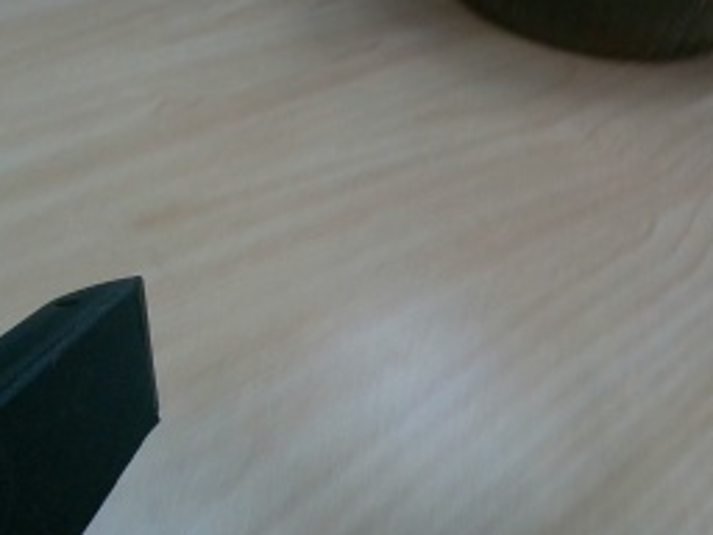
Tell me how far into the scene the spot at (104, 369) sits, measured from the camera.
(A) 79 millimetres
(B) 36 millimetres
-> A
Tell me how far into the scene the spot at (410, 71) sits, measured from the camera.
(A) 275 millimetres
(B) 461 millimetres
-> A
Tell me how far into the scene the spot at (630, 405) sits, measured from the camera.
(A) 158 millimetres
(B) 83 millimetres
-> A
Tell me how far into the scene the spot at (84, 274) sits, measured from the camera.
(A) 279 millimetres
(B) 428 millimetres
(C) 182 millimetres
-> C
Tell me how far into the scene the spot at (614, 475) sits, measured from the camera.
(A) 82 millimetres
(B) 143 millimetres
-> B
